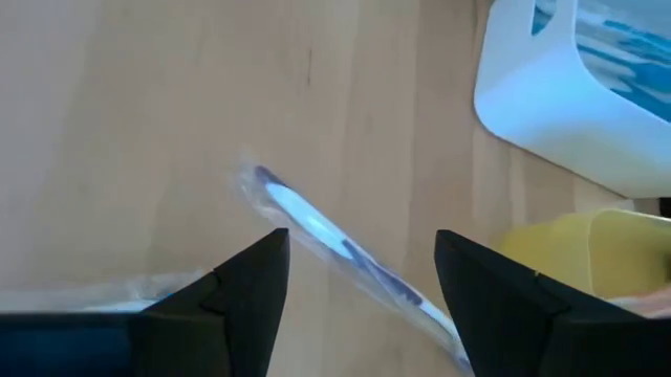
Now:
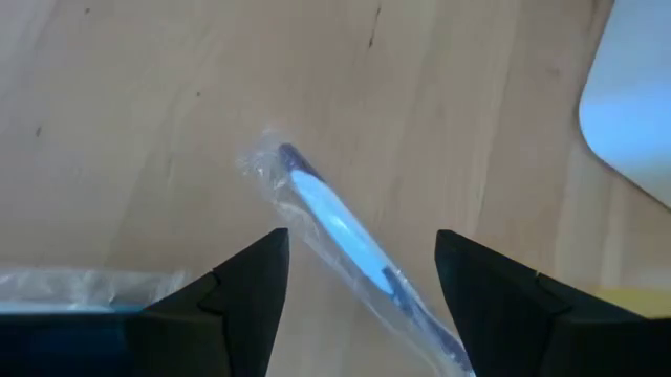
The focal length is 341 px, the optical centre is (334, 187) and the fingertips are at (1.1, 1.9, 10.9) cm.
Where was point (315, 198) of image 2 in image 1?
[286, 201]
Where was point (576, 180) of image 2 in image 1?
[481, 155]
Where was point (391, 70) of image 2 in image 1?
[327, 96]
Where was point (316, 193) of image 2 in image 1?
[286, 197]
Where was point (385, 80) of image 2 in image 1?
[323, 104]
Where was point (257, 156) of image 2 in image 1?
[239, 177]
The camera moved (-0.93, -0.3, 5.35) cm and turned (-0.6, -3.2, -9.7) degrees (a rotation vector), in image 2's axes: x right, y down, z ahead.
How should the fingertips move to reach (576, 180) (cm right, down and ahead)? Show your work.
In image 1: (481, 155)
Lens distortion: small
Corrected for the turn = (481, 155) rotated by (0.6, 3.2, 9.7) degrees = (508, 178)
Disparity in x = 508 − 576 = -68 px
Pixels from centre = 508 − 334 = 174 px
Depth = (focal length × move right − pixels from centre × move ahead) ÷ disparity = (341 × (-0.93) − 174 × 5.35) ÷ (-68) = (-317.13 − 930.9) ÷ (-68) = -1248.03 ÷ (-68) = 18.4 cm
Right of the camera ≈ 13.2 cm
Down from the camera ≈ -0.3 cm
Offset = (right, down, depth) − fingertips = (13.2, -0.3, 18.4) − (1.1, 1.9, 10.9) = (12.1, -2.2, 7.5) cm
Between the fingers? no
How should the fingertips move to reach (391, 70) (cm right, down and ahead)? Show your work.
In image 1: (327, 96)
Lens distortion: small
Corrected for the turn = (327, 96) rotated by (0.6, 3.2, 9.7) degrees = (362, 94)
Disparity in x = 362 − 391 = -29 px
Pixels from centre = 362 − 334 = 28 px
Depth = (focal length × move right − pixels from centre × move ahead) ÷ disparity = (341 × (-0.93) − 28 × 5.35) ÷ (-29) = (-317.13 − 149.8) ÷ (-29) = -466.93 ÷ (-29) = 16.1 cm
Right of the camera = (x − centre x) × depth ÷ focal length = (391 − 334) × 16.1 ÷ 341 = 2.7 cm
Down from the camera = (y − centre y) × depth ÷ focal length = (70 − 187) × 16.1 ÷ 341 = -5.5 cm
Offset = (right, down, depth) − fingertips = (2.7, -5.5, 16.1) − (1.1, 1.9, 10.9) = (1.6, -7.4, 5.2) cm
Between the fingers? no
